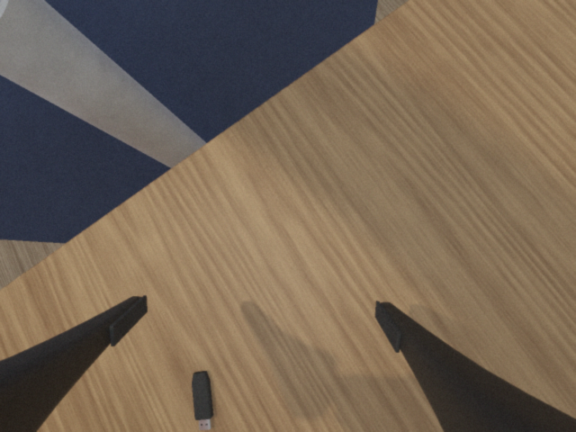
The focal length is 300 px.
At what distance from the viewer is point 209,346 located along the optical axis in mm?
211

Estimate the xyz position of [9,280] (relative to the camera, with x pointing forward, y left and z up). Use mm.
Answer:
(1290, 1180, -273)

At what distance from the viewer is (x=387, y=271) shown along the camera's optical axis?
0.20 meters

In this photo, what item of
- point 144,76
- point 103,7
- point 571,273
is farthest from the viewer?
point 144,76

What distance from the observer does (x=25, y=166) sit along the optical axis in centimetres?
57.3

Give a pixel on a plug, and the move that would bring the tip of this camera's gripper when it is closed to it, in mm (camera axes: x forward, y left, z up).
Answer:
(202, 400), offset (56, 44, -78)

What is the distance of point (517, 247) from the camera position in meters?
0.19

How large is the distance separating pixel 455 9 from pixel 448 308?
0.678ft

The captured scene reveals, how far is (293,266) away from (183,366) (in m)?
0.10

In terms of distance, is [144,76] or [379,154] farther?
[144,76]

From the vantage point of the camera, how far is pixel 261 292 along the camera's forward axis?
21.0 cm

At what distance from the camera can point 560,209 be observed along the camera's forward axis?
0.615 ft

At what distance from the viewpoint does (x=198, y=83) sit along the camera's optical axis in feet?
2.10

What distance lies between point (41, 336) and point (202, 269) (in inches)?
5.44

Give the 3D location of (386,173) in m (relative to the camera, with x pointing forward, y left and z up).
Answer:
(0.208, -0.067, 0.029)

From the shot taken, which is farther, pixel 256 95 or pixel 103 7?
pixel 256 95

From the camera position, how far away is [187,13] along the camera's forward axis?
49.9 centimetres

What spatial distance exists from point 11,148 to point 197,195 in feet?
1.70
